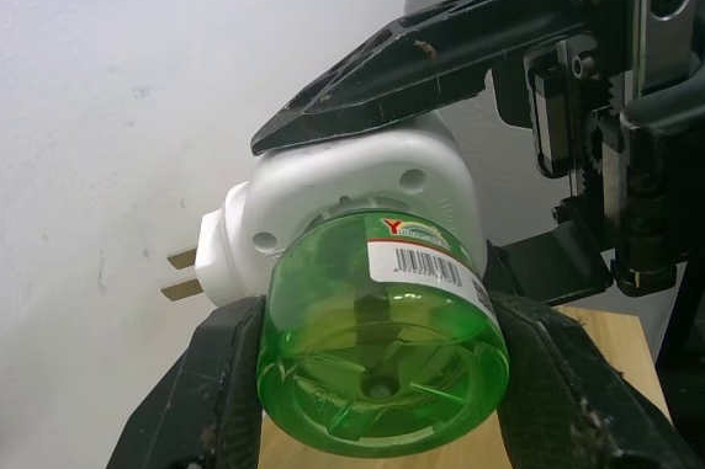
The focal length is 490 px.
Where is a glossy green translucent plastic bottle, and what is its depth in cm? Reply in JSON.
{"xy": [381, 364], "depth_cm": 8.0}
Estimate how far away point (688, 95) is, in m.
0.090
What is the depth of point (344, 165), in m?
0.095
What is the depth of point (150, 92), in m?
0.310
